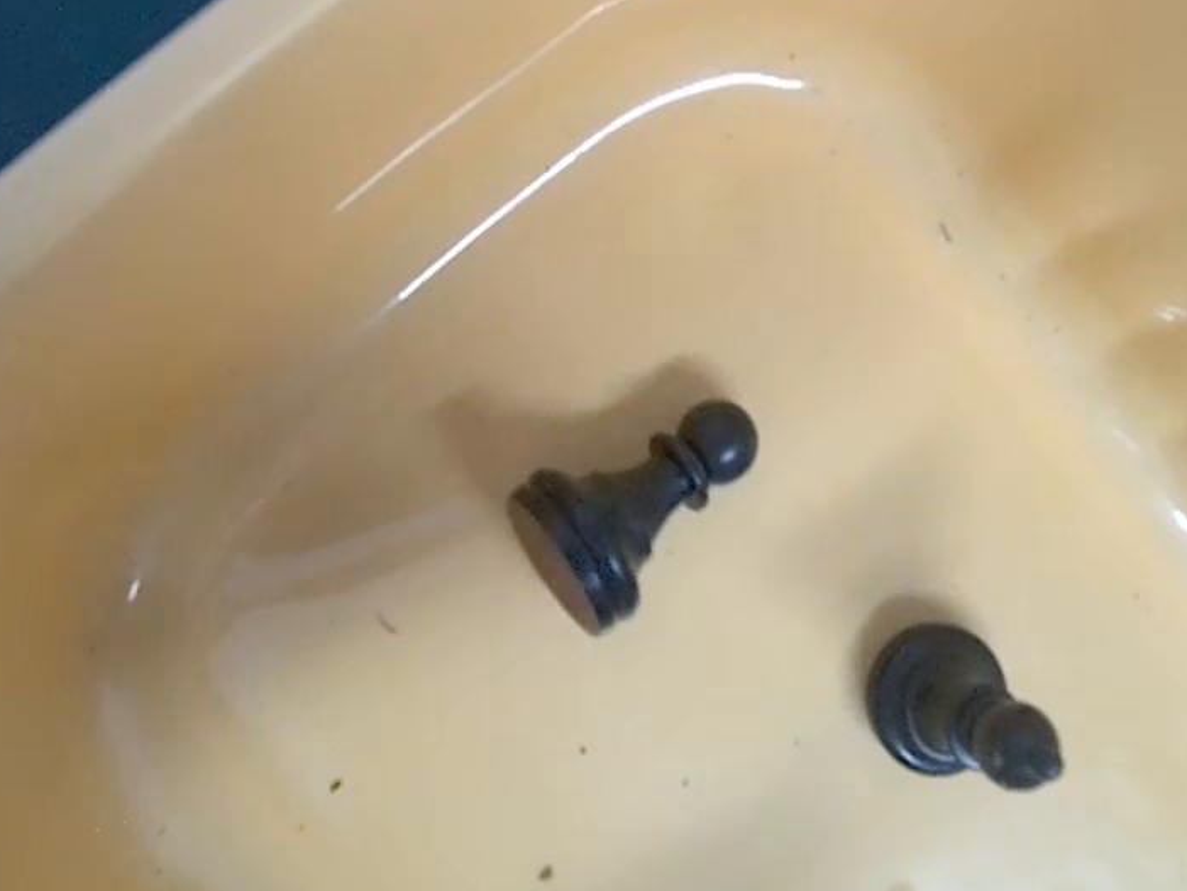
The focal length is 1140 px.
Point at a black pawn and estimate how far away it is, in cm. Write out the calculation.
Pixel: (588, 524)
Edge pixels: (540, 569), (755, 437)
Size in pixels = √((755 - 540)² + (569 - 437)²) = 252 px
Actual size ≈ 3.2 cm
Distance = focal length × actual size / size in pixels = 1140 × 3.2 / 252 = 14.5 cm
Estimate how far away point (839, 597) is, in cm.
15.6
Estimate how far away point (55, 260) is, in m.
0.090
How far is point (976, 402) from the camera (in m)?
0.159
